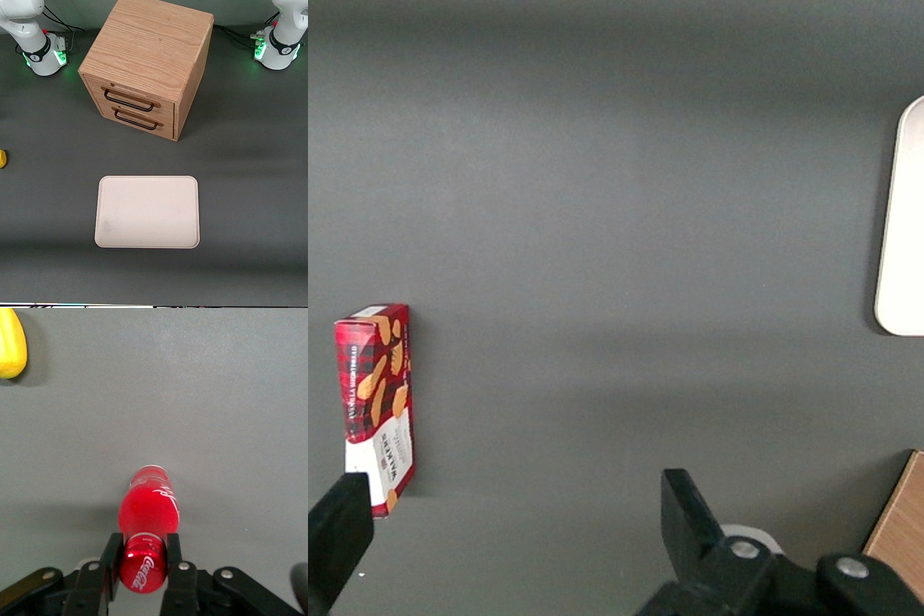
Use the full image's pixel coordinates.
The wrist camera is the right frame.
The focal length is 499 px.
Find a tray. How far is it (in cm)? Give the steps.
Position in the image: (921, 218)
Endpoints: (914, 102), (914, 336)
Size in the image = 336 - 102 = 234 px
True size ≈ 25.0 cm
Distance from the camera = focal length · true size / size in the image = 499 · 25.0 / 234 = 53.3 cm
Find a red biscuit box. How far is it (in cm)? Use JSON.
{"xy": [376, 404], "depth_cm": 47.1}
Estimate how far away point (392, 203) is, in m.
0.523
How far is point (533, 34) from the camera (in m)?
0.498
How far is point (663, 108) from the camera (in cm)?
51.2
